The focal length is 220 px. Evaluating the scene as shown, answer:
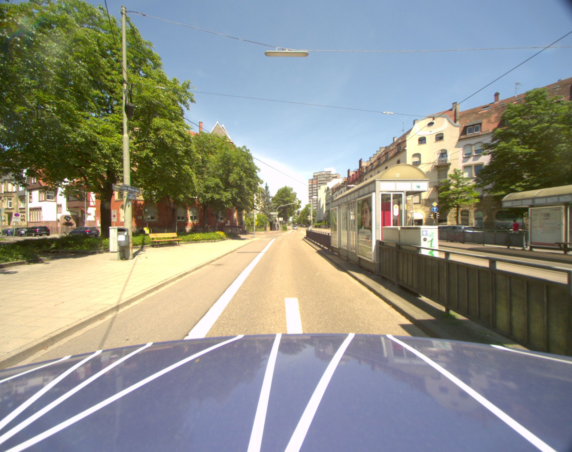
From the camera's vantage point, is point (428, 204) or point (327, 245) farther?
point (428, 204)

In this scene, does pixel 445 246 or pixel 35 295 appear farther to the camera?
pixel 445 246

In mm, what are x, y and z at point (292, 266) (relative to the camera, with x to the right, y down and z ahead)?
(223, 1600, 8571)

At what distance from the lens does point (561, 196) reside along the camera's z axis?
8750 millimetres

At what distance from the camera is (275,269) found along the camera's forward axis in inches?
314

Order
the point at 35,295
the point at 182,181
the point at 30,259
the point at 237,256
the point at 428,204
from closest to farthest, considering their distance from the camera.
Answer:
the point at 35,295, the point at 30,259, the point at 237,256, the point at 182,181, the point at 428,204

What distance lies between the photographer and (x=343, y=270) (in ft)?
24.0

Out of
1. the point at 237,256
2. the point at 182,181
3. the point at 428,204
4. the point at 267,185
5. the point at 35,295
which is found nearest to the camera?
the point at 35,295

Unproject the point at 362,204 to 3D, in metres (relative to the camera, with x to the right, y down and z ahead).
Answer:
(2.28, -0.64, 6.52)

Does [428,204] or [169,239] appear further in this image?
[428,204]

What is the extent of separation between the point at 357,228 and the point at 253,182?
52.8 feet

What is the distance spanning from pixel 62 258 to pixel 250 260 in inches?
335

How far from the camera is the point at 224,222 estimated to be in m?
38.5

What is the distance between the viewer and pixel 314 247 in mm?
14535

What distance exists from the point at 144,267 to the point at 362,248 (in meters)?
7.65

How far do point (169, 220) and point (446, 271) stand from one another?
120 feet

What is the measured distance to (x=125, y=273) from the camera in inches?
272

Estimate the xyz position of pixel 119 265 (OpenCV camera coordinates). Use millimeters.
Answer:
(-6329, 1511, 7947)

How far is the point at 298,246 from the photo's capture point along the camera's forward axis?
1675 cm

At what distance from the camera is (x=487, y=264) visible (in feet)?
29.7

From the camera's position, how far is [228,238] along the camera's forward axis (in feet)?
71.9

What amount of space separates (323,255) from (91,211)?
49330 mm

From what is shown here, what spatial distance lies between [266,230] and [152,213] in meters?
20.5
